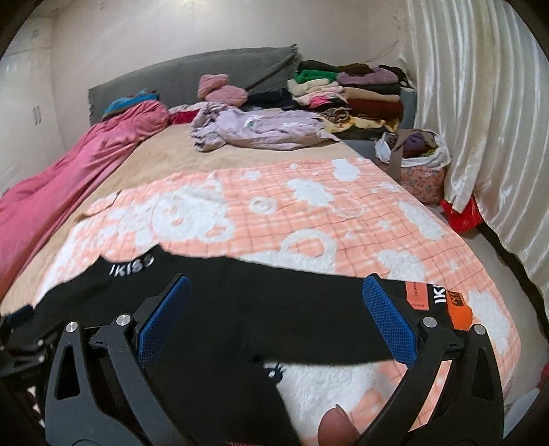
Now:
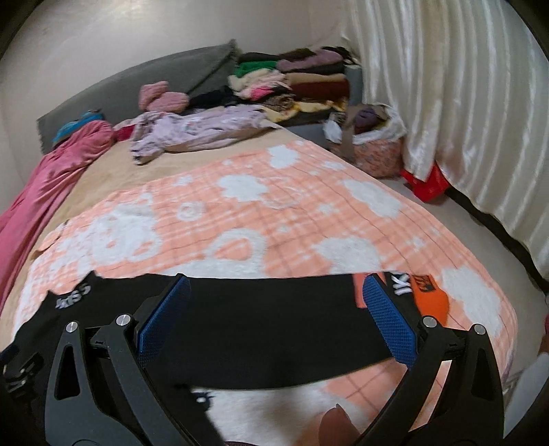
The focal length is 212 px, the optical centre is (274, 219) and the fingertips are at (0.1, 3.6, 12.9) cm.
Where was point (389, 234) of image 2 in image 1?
[433, 255]
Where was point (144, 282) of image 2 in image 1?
[218, 264]
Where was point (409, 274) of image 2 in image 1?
[445, 289]
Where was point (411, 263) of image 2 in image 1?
[447, 281]
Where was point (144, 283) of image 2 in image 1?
[218, 265]
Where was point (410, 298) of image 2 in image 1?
[444, 307]
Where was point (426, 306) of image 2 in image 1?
[456, 317]
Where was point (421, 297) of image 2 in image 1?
[452, 309]
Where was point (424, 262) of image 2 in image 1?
[457, 282]
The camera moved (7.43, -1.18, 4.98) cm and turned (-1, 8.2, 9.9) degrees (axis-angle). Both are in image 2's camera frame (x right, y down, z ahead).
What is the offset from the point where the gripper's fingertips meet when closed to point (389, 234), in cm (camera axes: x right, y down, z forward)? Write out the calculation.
Match in image 1: (433, 255)
Lens distortion: too large to triangulate
Estimated depth ≈ 31.1 cm
Right of the camera ≈ 18.9 cm
Down from the camera ≈ 2.6 cm
From the fingertips = (right, down, depth) - fingertips = (18.9, 2.6, 31.1) - (0.1, 3.6, 12.9) = (18.8, -1.0, 18.2) cm
Between the fingers? no
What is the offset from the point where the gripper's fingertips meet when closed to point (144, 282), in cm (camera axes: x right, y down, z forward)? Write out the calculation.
Match in image 1: (218, 264)
Lens distortion: too large to triangulate
Estimated depth ≈ 25.6 cm
Right of the camera ≈ -18.7 cm
Down from the camera ≈ 9.3 cm
From the fingertips = (right, down, depth) - fingertips = (-18.7, 9.3, 25.6) - (0.1, 3.6, 12.9) = (-18.8, 5.7, 12.7) cm
Between the fingers? no
